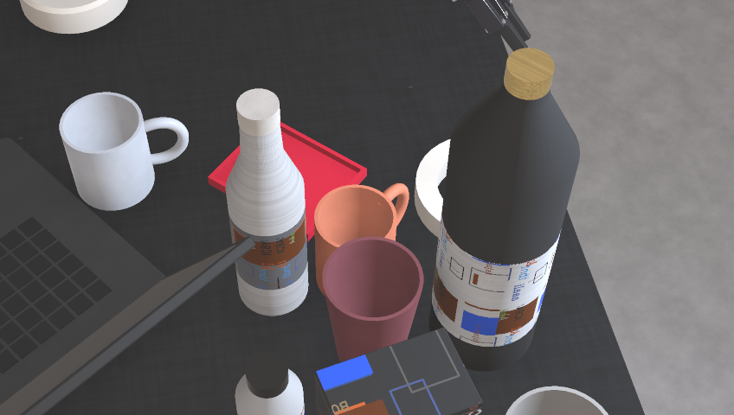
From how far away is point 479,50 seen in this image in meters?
1.145

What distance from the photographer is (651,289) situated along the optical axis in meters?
2.098

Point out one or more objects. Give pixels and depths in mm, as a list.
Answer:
- bottle (267, 210): 835 mm

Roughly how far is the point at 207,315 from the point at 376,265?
0.530ft

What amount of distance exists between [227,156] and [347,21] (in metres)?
0.216

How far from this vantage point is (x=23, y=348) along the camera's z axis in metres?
0.910

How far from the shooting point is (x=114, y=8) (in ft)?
3.772

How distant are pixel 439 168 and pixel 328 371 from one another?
32.1 centimetres

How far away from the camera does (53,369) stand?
0.841 meters

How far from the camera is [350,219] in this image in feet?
3.153

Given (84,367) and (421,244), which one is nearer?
(84,367)

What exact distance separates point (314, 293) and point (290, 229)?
0.117 m

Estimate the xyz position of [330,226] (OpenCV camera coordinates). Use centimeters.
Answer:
(-3.1, 1.7, 95.6)

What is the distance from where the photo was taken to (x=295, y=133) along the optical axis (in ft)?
3.474

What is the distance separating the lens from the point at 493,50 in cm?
114.5

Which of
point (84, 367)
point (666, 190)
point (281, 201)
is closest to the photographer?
point (84, 367)

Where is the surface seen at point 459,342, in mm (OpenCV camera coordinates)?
(74, 108, 897)
